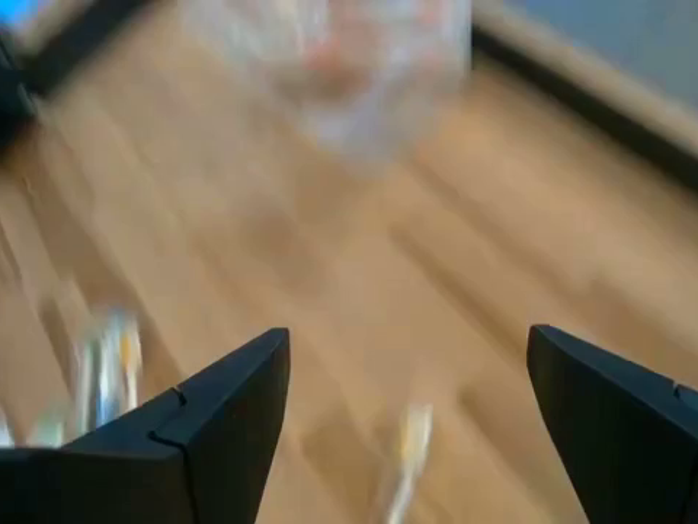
(1) What's the distance to the point at <556, 66> from the camera position?
(A) 156 millimetres
(B) 307 millimetres
(C) 608 millimetres
(D) 1202 millimetres
Solution: (B) 307 millimetres
(2) What's the camera depth reading for the point at <195, 380>?
(A) 77 millimetres
(B) 153 millimetres
(C) 109 millimetres
(D) 215 millimetres
Solution: (A) 77 millimetres
(3) i need the depth for the point at <18, 255>
(A) 887 millimetres
(B) 234 millimetres
(C) 456 millimetres
Solution: (C) 456 millimetres
(4) Find the distance between the point at <349, 418> and the camera.
(A) 290 millimetres
(B) 60 millimetres
(C) 132 millimetres
Solution: (A) 290 millimetres
(5) In this picture, how far from the camera is the point at <265, 99>?
(A) 412 millimetres
(B) 771 millimetres
Solution: (A) 412 millimetres
